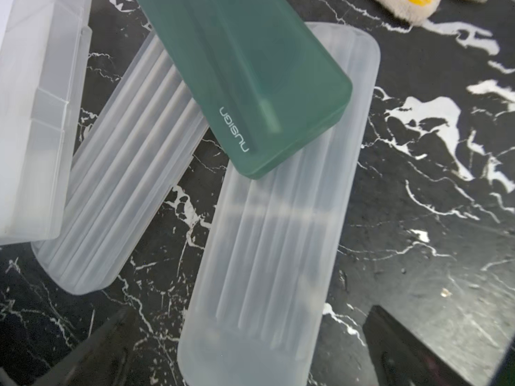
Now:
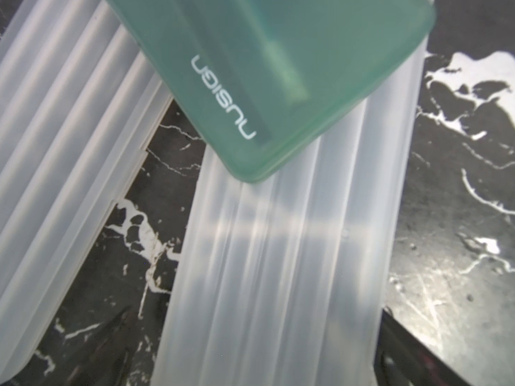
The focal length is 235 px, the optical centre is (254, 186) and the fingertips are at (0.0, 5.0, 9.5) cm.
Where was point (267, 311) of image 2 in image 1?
[262, 264]
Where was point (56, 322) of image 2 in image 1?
[130, 259]
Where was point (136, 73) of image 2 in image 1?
[190, 108]
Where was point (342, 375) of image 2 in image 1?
[306, 310]
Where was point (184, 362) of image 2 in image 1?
[208, 291]
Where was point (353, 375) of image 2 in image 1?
[313, 310]
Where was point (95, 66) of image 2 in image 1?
[167, 102]
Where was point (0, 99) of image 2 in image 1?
[114, 120]
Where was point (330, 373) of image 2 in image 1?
[298, 308]
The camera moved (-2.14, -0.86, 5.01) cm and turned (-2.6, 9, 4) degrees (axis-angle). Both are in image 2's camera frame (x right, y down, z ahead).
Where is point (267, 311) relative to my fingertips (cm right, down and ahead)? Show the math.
In image 1: (262, 264)
Lens distortion: small
Corrected for the turn = (262, 264) rotated by (2.6, -9, -4) degrees = (230, 253)
Disparity in y = 253 - 311 = -58 px
Pixels from centre = 253 - 186 = 67 px
Depth = (focal length × move down - pixels from centre × move ahead) / disparity = (235 × (-0.86) - 67 × 5.01) / (-58) = (-202.1 - 335.67) / (-58) = -537.77 / (-58) = 9.3 cm
Right of the camera ≈ 0.5 cm
Down from the camera ≈ 4.7 cm
From the fingertips = (right, down, depth) - fingertips = (0.5, 4.7, 9.3) - (0.0, 5.0, 9.5) = (0.5, -0.3, -0.2) cm
Between the fingers? yes
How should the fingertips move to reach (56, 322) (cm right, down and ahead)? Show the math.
In image 1: (130, 259)
Lens distortion: small
Corrected for the turn = (130, 259) rotated by (2.6, -9, -4) degrees = (86, 265)
Disparity in y = 265 - 322 = -57 px
Pixels from centre = 265 - 186 = 79 px
Depth = (focal length × move down - pixels from centre × move ahead) / disparity = (235 × (-0.86) - 79 × 5.01) / (-57) = (-202.1 - 395.79) / (-57) = -597.89 / (-57) = 10.5 cm
Right of the camera ≈ -8.9 cm
Down from the camera ≈ 5.7 cm
From the fingertips = (right, down, depth) - fingertips = (-8.9, 5.7, 10.5) - (0.0, 5.0, 9.5) = (-8.9, 0.7, 1.0) cm
Between the fingers? no
